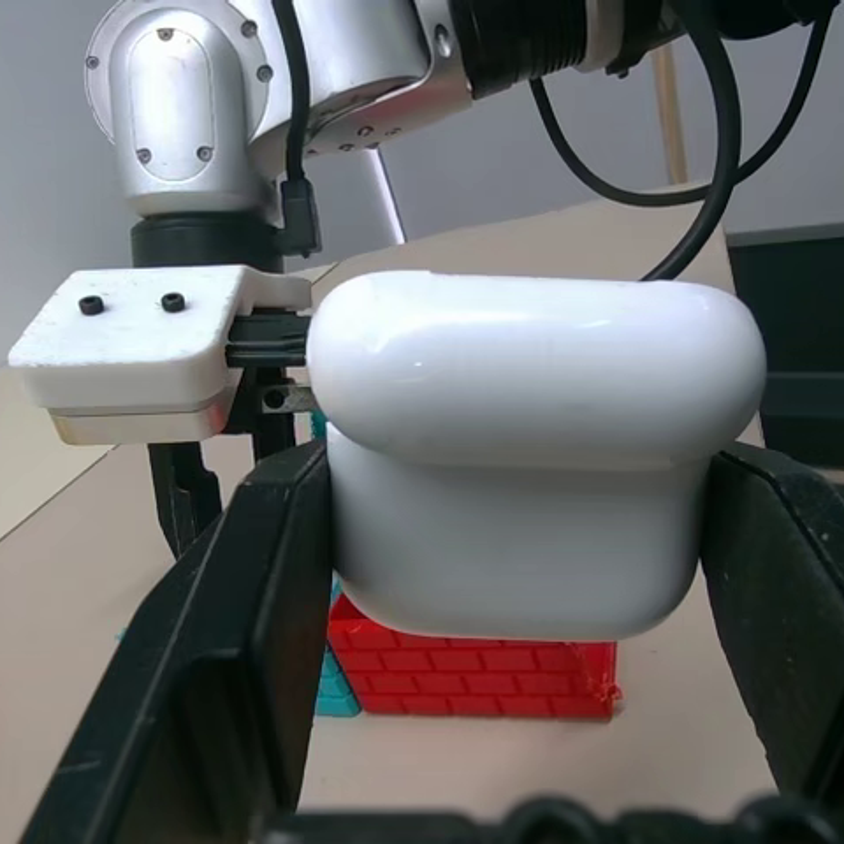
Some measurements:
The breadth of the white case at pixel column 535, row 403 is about 4.7 cm.
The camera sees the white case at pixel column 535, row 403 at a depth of 7.2 cm.
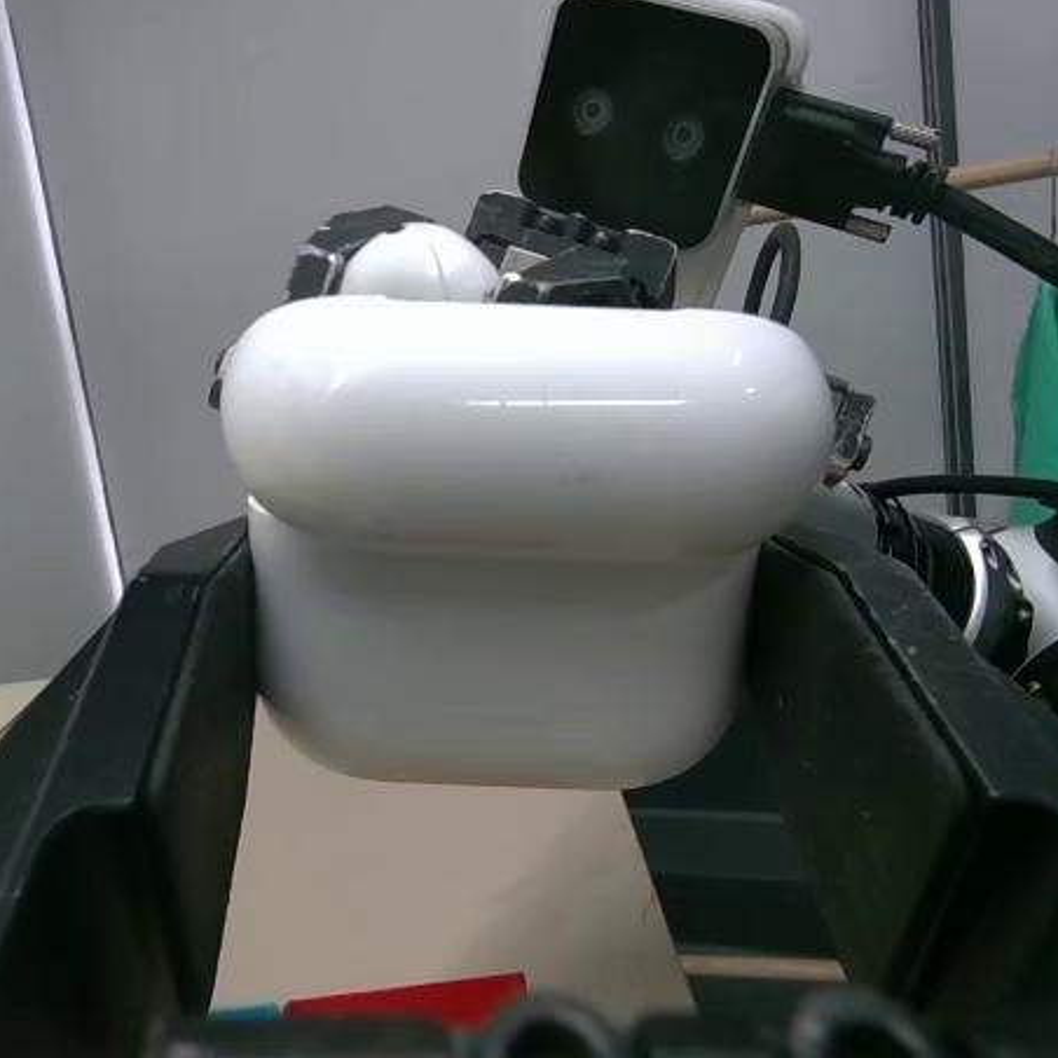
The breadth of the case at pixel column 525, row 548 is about 4.7 cm.
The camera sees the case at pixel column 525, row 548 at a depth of 7.9 cm.
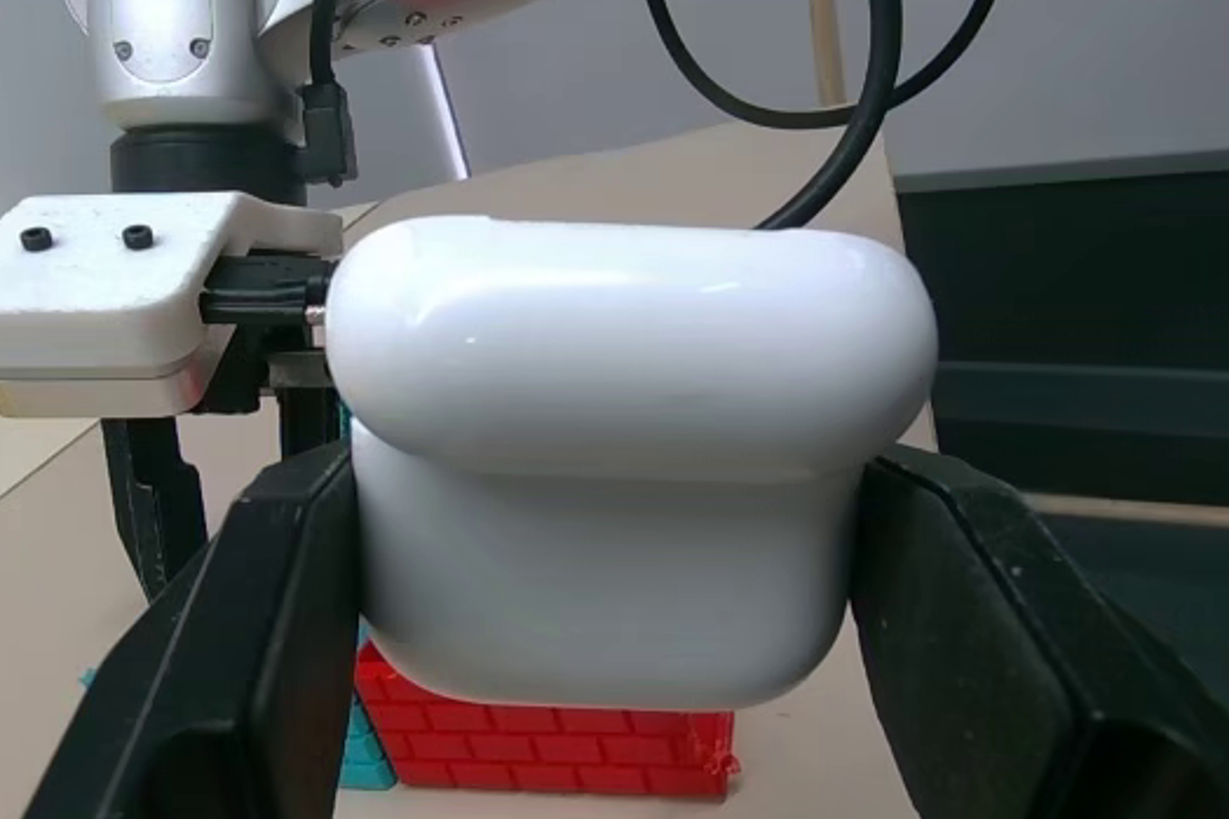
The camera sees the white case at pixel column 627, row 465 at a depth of 7.8 cm.
